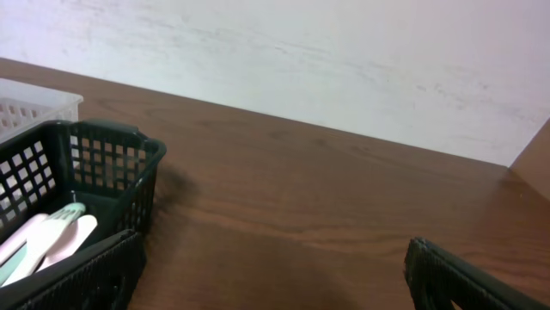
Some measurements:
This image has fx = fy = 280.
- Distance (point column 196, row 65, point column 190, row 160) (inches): 8.9
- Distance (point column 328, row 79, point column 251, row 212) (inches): 12.8
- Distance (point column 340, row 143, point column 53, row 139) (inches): 18.2
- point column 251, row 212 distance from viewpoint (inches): 13.9
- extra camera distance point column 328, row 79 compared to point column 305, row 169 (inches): 3.4
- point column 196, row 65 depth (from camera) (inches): 21.6
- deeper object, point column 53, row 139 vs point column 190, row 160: point column 190, row 160
